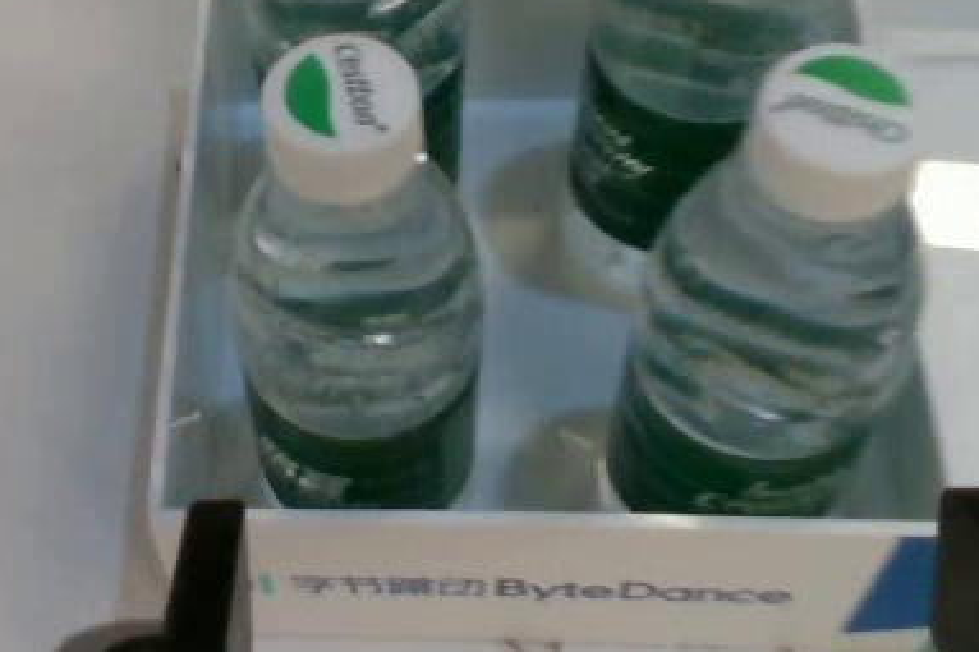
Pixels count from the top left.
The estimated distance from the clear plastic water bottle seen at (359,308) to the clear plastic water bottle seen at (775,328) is 8.8cm.
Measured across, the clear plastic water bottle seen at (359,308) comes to 5.5cm.
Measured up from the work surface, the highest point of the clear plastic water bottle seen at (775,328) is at 19.0cm.
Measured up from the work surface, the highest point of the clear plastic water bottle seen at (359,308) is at 18.9cm.
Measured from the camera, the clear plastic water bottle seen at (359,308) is 33.4cm away.
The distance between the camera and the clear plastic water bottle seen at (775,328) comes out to 32.6cm.
